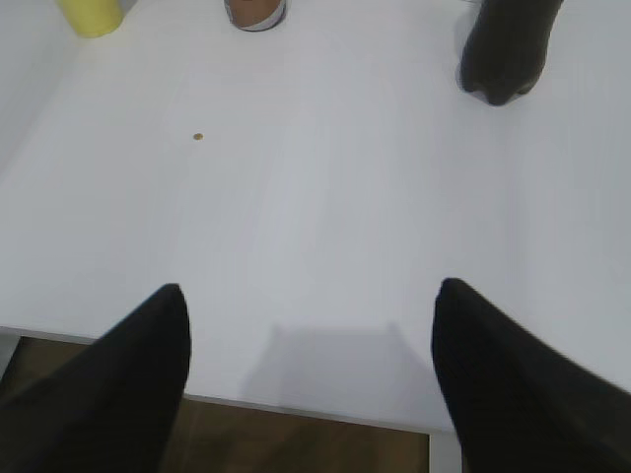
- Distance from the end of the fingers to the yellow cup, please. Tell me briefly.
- About 41.7 cm from the yellow cup.
